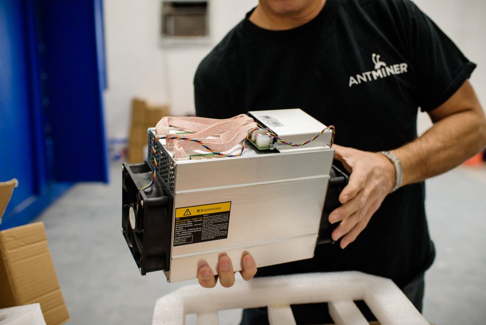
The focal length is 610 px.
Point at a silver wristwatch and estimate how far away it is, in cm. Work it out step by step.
Pixel: (397, 168)
Edges: (389, 151), (399, 186)
Apparent size = sqrt((399 - 389)^2 + (186 - 151)^2) = 36 px
Real size: about 6.0 cm
Distance = focal length * real size / apparent size = 610 * 6.0 / 36 = 101.7 cm
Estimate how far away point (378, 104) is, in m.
1.07
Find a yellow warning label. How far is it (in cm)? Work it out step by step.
Pixel: (202, 209)
Edges: (175, 213), (230, 205)
Apparent size = sqrt((230 - 175)^2 + (213 - 205)^2) = 56 px
Real size: about 7.4 cm
Distance = focal length * real size / apparent size = 610 * 7.4 / 56 = 80.6 cm
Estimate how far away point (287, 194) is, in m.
0.85
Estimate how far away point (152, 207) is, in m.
0.78
